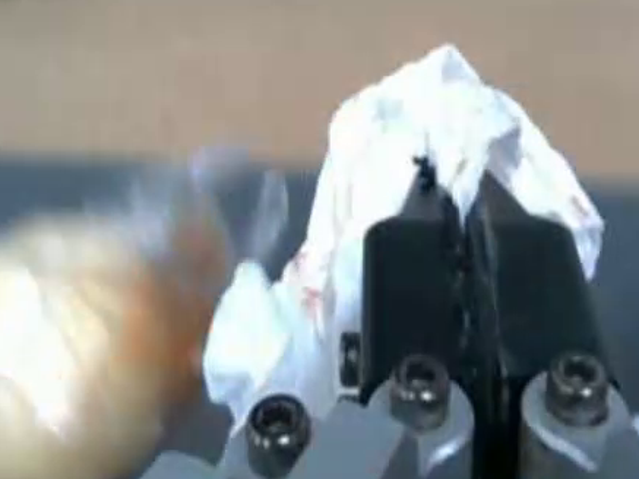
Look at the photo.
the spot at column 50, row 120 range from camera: 41.8 cm
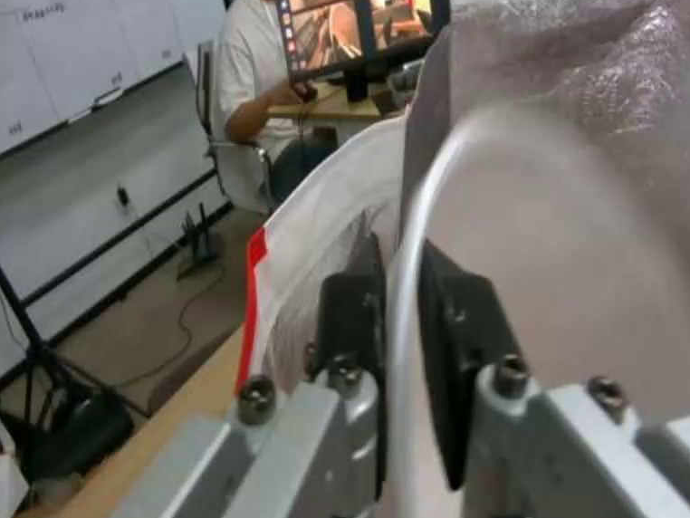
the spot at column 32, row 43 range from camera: 214.0 cm
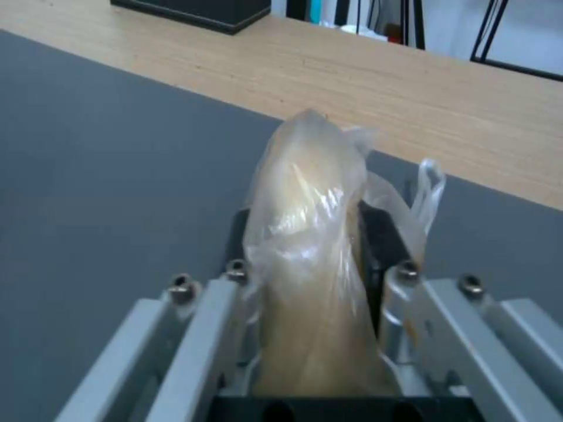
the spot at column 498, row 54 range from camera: 218.7 cm
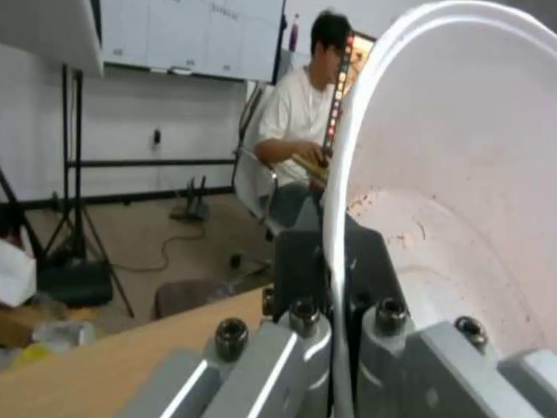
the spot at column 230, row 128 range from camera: 333.2 cm
